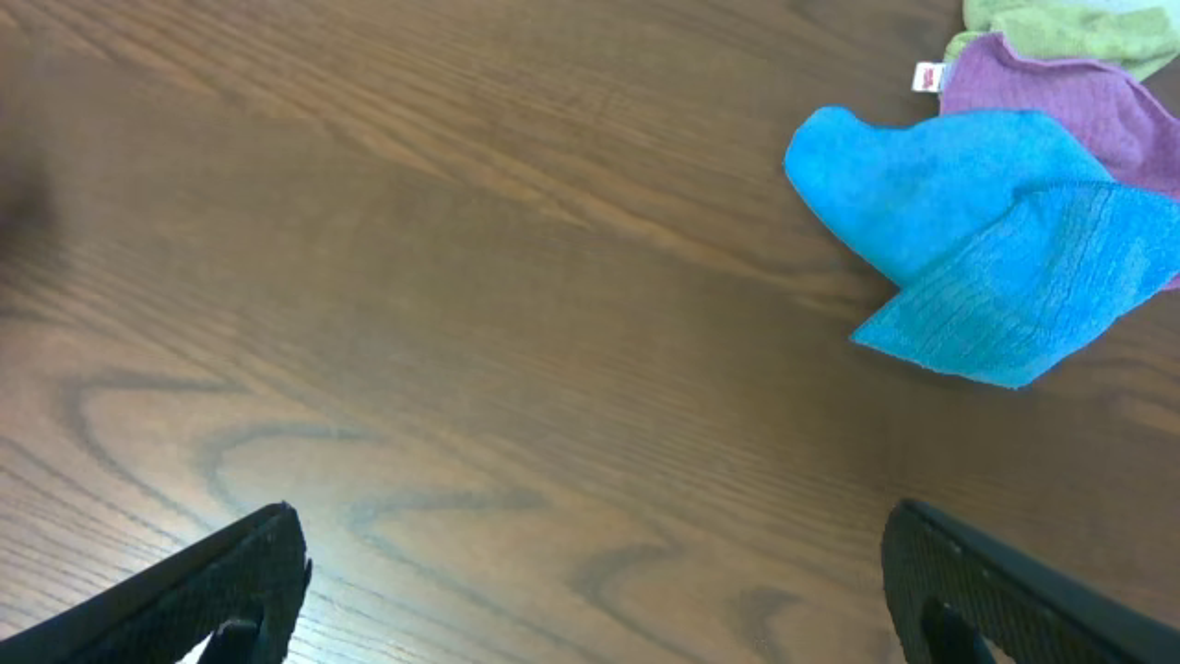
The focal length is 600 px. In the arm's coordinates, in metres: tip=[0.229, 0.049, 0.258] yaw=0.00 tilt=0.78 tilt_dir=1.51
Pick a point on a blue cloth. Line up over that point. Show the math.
Blue cloth: at (904, 187)
Spot straight below the gripper: (558, 546)
Error right in the picture ≈ 0.226 m
Error up in the picture ≈ 0.228 m
Picture right, in the arm's axes = (cos(yaw), sin(yaw)) = (cos(0.00), sin(0.00)) = (1.000, 0.000)
Picture up, in the arm's axes = (-sin(yaw), cos(yaw)) = (0.000, 1.000)
Move = error right * picture right + error up * picture up = 0.226 * (1.000, 0.000) + 0.228 * (0.000, 1.000) = (0.226, 0.228) m
Goal = tip + move = (0.229, 0.049) + (0.226, 0.228) = (0.455, 0.277) m
Length of the move = sqrt(0.226^2 + 0.228^2) = 0.321 m
Lined up before the move (within 0.02 m)? 0.321 >= 0.02, so no
